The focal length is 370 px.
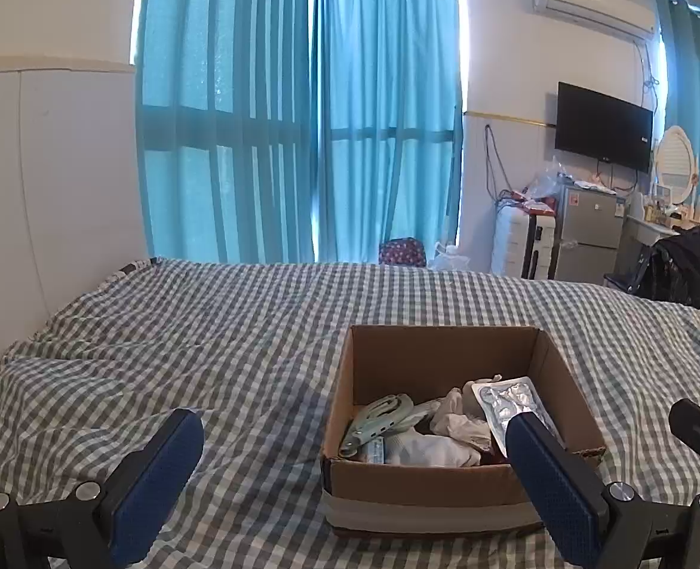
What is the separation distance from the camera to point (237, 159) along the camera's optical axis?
50.70 inches

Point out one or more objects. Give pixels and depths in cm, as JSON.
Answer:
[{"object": "pale green clip", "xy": [377, 420], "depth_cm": 31.2}, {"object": "checked bed cover", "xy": [225, 354], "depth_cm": 47.6}]

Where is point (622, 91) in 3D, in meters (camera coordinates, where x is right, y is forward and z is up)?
(1.702, 1.607, 1.262)

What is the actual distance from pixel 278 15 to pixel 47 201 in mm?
1488

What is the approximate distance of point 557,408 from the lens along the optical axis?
11.62 inches

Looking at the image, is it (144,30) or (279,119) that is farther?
(279,119)

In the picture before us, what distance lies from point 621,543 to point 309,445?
336mm

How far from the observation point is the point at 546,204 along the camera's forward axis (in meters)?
1.794

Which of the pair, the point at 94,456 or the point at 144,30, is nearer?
the point at 94,456

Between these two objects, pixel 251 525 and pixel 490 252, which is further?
pixel 490 252

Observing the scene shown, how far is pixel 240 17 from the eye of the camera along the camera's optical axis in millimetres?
1096

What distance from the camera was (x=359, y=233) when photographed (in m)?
2.418

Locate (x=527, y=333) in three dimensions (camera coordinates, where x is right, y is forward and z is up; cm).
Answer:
(19.3, 36.5, -5.1)

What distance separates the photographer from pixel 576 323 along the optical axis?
504 mm

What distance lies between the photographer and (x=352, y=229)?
240.8 centimetres

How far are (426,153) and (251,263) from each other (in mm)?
1362

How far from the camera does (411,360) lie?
0.385m

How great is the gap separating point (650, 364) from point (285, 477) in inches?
21.15
